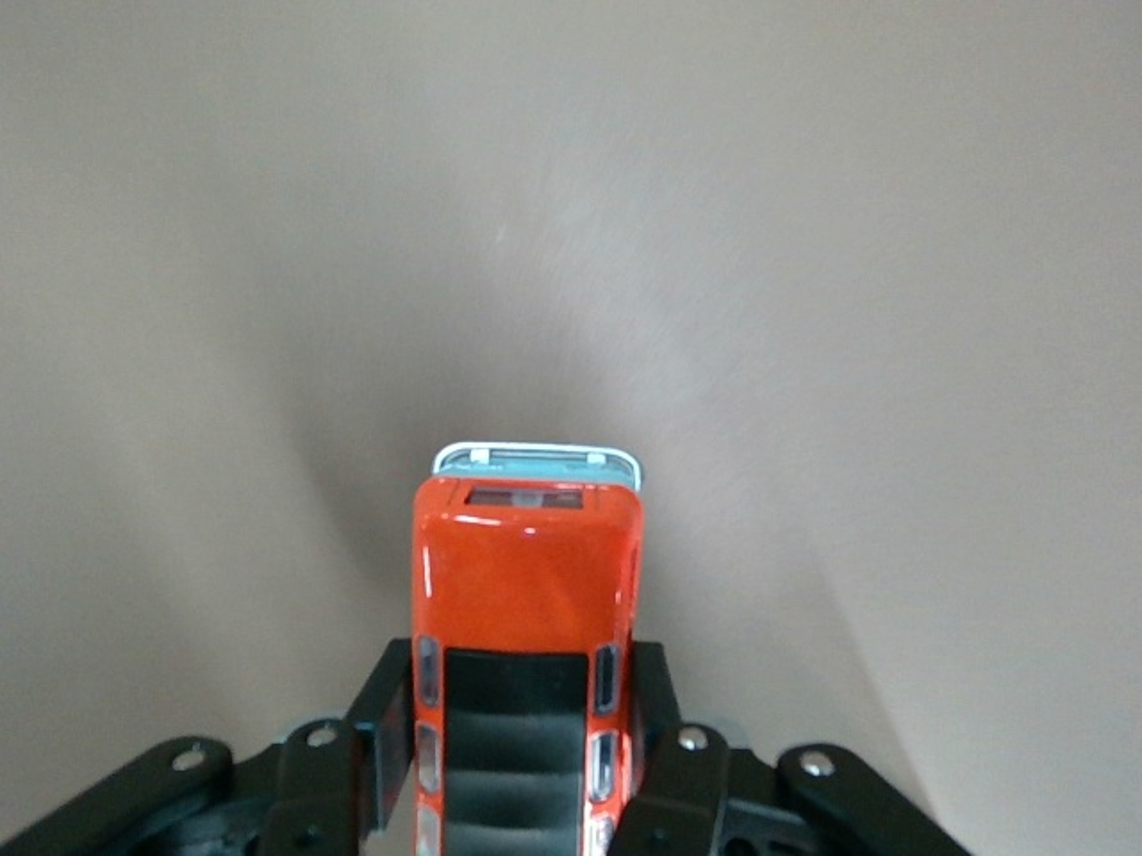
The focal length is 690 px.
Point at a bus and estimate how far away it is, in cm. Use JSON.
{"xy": [525, 526], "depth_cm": 13.4}
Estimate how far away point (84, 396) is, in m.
0.245
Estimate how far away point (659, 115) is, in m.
0.239
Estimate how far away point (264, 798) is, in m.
0.108
